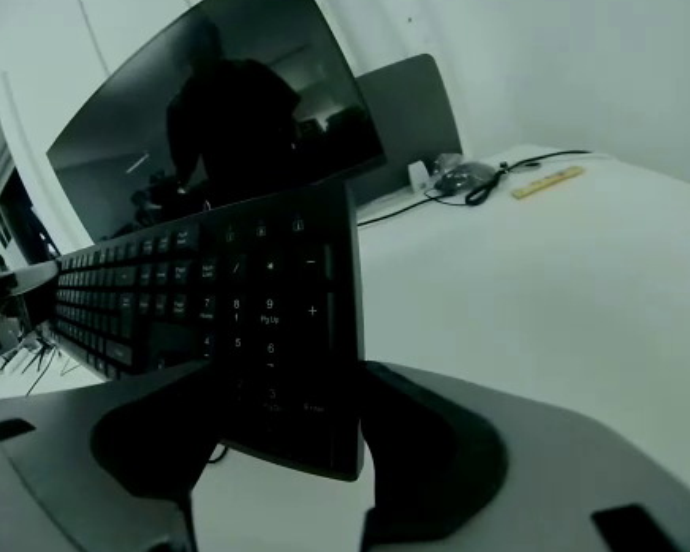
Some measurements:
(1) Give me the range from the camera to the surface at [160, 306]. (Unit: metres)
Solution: 0.091
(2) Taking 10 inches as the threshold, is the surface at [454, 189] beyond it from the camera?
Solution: yes
